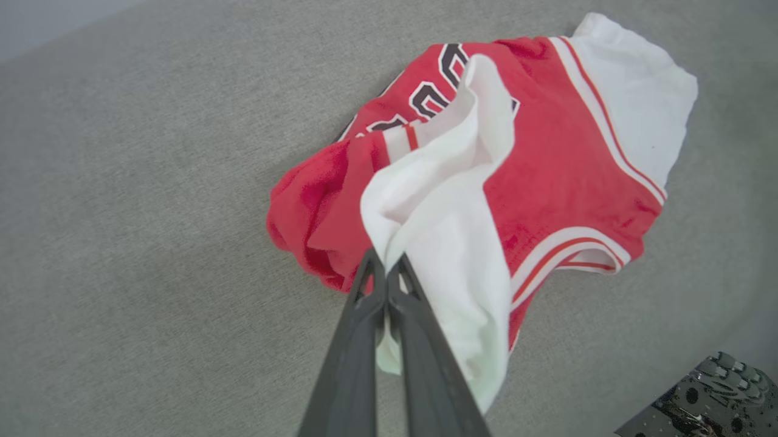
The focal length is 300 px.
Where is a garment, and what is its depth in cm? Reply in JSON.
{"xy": [538, 205], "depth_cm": 19.3}
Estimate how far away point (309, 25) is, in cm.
23.8
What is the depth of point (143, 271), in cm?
19.7
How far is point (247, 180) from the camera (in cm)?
21.1
